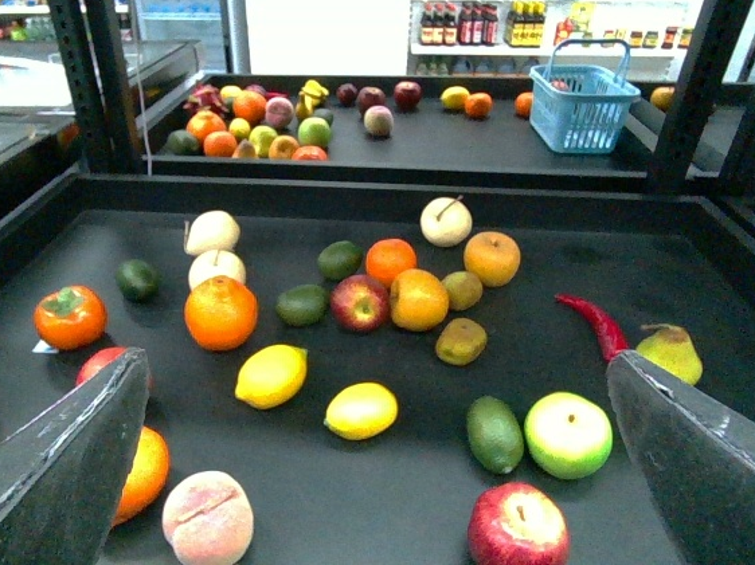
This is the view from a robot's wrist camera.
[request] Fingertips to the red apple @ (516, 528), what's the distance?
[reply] 42.0 cm.
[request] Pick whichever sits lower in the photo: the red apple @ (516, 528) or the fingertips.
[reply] The red apple @ (516, 528).
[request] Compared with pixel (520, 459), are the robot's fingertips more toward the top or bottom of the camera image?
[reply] Top.
